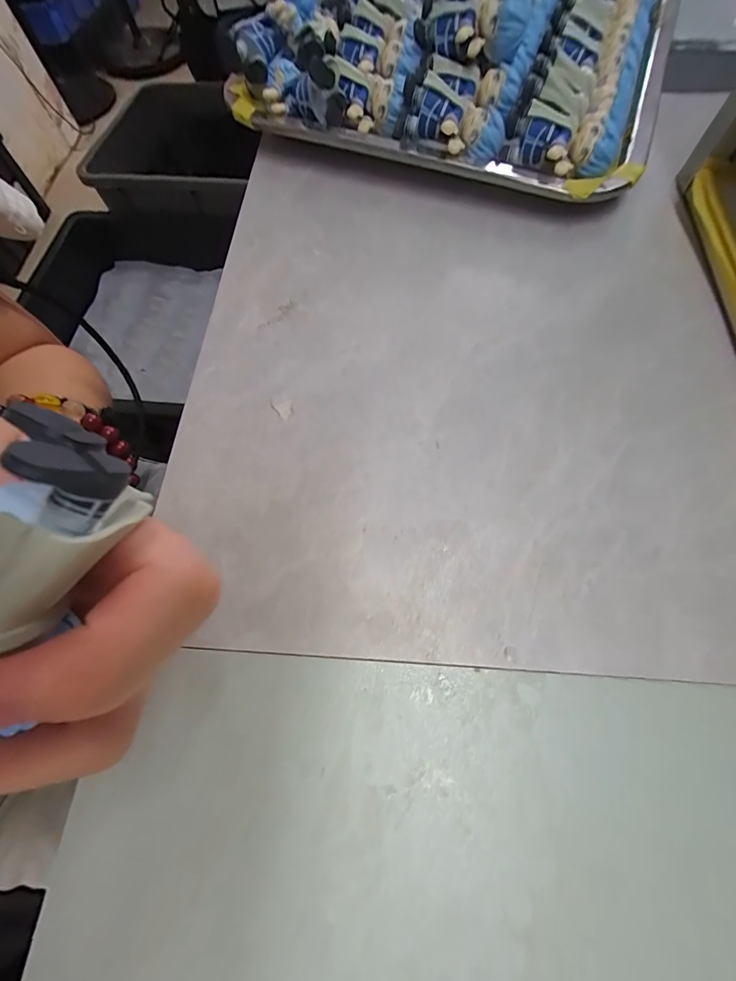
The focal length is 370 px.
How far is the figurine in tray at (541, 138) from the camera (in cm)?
21.3
